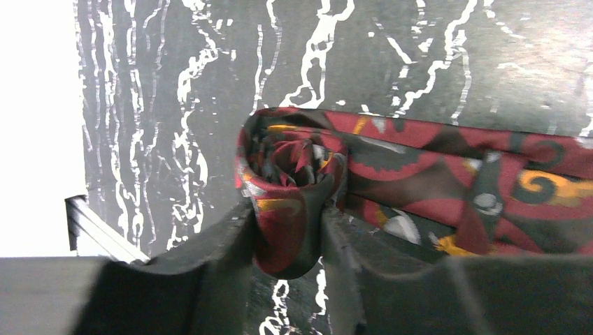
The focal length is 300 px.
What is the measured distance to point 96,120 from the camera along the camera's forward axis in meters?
0.391

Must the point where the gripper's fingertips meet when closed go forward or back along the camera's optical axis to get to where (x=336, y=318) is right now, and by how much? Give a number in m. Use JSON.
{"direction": "back", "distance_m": 0.056}

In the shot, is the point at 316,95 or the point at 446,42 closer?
the point at 446,42

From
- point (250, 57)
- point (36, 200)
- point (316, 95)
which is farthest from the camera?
point (36, 200)

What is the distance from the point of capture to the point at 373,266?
0.225ft

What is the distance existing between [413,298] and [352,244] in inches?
1.74

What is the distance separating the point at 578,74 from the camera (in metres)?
0.116

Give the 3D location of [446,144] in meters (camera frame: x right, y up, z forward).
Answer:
(0.072, 0.012, 0.139)

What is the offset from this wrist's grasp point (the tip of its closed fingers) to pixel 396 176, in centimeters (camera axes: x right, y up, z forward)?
(5.5, 1.5, 0.3)

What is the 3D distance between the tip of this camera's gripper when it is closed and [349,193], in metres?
0.042

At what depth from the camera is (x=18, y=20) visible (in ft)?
1.243

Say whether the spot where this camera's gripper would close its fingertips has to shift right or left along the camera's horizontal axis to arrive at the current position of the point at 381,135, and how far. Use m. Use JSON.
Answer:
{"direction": "right", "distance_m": 0.049}

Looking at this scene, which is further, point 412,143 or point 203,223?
point 203,223

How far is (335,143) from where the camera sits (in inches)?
6.32

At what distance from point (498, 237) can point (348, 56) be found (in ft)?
0.384

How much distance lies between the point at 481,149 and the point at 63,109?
0.526m

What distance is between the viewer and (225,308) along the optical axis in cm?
8.2

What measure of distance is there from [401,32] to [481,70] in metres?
0.042

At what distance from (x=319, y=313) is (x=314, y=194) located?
0.125 metres

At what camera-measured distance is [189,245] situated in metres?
0.089

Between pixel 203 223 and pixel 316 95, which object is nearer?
pixel 316 95

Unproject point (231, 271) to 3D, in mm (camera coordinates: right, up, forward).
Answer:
(-18, -30, 90)

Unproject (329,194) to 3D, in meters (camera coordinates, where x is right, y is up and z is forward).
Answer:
(0.017, -0.011, 0.139)

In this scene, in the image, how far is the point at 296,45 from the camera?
0.627 feet

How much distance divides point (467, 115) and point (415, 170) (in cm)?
3.4

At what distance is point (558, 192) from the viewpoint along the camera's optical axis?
0.374ft

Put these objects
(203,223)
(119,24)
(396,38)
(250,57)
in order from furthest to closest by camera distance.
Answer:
1. (119,24)
2. (203,223)
3. (250,57)
4. (396,38)
